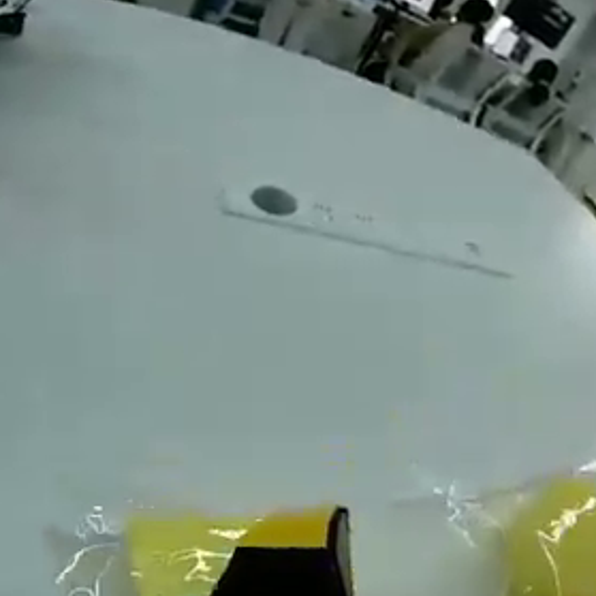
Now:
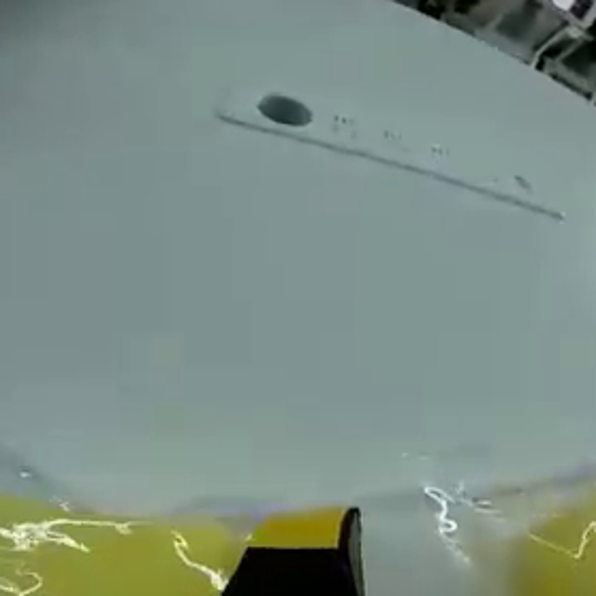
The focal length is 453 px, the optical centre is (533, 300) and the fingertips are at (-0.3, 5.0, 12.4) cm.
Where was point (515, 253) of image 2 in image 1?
[474, 313]
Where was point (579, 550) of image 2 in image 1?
[556, 534]
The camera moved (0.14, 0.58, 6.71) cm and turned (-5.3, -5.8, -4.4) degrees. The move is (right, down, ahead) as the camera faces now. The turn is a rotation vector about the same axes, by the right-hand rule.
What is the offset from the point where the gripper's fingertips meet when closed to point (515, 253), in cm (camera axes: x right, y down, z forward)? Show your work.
In image 1: (474, 313)
Lens distortion: small
Without the rotation = (474, 313) rotated by (5.3, 5.8, 4.4) degrees = (521, 268)
Parallax in y = 268 - 253 = 15 px
Pixels from centre = 268 - 300 = -32 px
Depth = (focal length × move down - pixels from centre × move ahead) / parallax = (453 × 0.58 - (-32) × 6.71) / 15 = (262.74 - (-214.72)) / 15 = 477.46 / 15 = 31.8 cm
Right of the camera = (x - centre x) × depth / focal length = (515 - 533) × 31.8 / 453 = -1.3 cm
Down from the camera = (y - centre y) × depth / focal length = (253 - 300) × 31.8 / 453 = -3.3 cm
Offset = (right, down, depth) - fingertips = (-1.3, -3.3, 31.8) - (-0.3, 5.0, 12.4) = (-1.0, -8.3, 19.4) cm
Between the fingers? no
